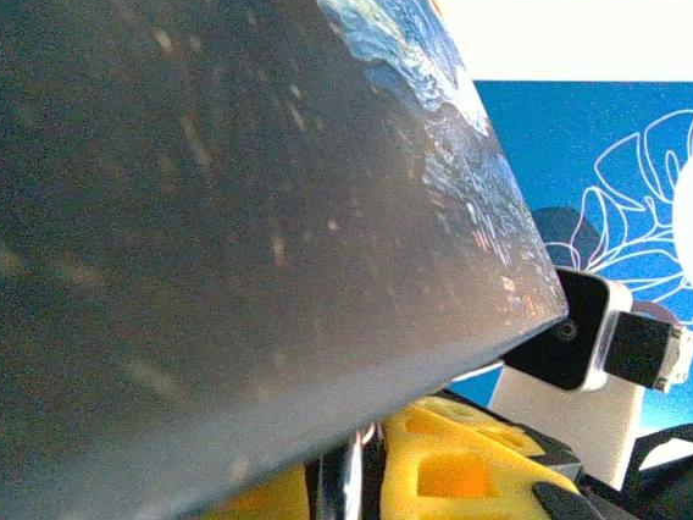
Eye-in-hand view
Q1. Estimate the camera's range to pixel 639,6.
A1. ~56.2 centimeters

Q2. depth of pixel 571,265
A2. ~58.9 centimeters

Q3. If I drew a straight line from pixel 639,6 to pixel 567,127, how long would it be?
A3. ~16.0 centimeters

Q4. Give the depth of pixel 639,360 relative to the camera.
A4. ~16.2 centimeters

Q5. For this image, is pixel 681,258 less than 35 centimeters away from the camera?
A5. no

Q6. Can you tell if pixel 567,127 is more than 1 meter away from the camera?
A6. no

